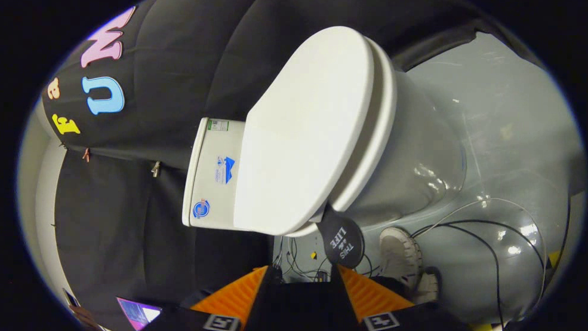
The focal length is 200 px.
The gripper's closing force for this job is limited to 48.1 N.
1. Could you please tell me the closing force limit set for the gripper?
48.1 N
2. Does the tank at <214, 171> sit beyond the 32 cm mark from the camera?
Yes
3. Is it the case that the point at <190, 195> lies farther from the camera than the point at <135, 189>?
No
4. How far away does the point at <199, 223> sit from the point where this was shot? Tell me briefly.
The point at <199, 223> sits about 47.3 cm away.
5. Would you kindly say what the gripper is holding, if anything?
Nothing that can be seen
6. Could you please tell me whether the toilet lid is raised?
No, the toilet lid is down.
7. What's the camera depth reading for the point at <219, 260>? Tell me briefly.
The camera is 120.0 cm from the point at <219, 260>.
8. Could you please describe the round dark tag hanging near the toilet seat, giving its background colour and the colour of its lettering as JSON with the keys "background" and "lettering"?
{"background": "black", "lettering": "white"}
